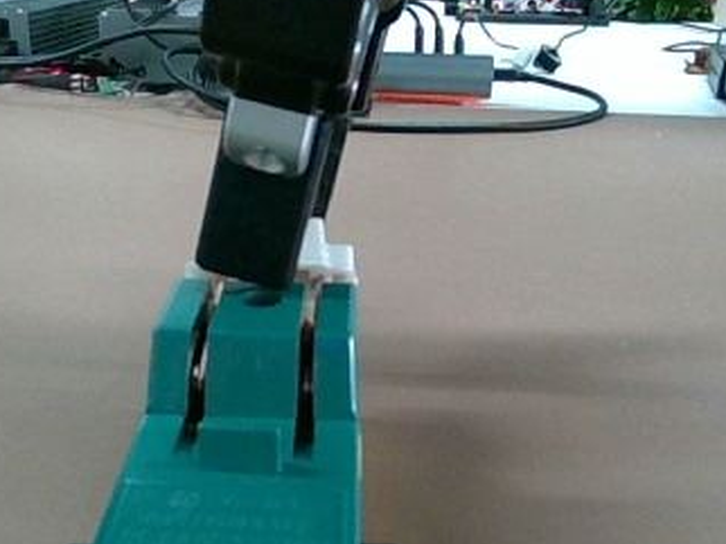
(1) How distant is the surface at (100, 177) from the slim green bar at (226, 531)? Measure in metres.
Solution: Roughly 0.328m.
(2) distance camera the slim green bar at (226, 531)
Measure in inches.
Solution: It's roughly 5.5in from the lens.
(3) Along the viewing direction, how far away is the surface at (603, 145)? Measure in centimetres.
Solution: The camera is 52.5cm from the surface at (603, 145).
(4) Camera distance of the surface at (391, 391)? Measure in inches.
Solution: 9.8in.
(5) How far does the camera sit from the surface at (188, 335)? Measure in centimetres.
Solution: Roughly 17.0cm.
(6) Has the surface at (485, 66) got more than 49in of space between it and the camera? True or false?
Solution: false
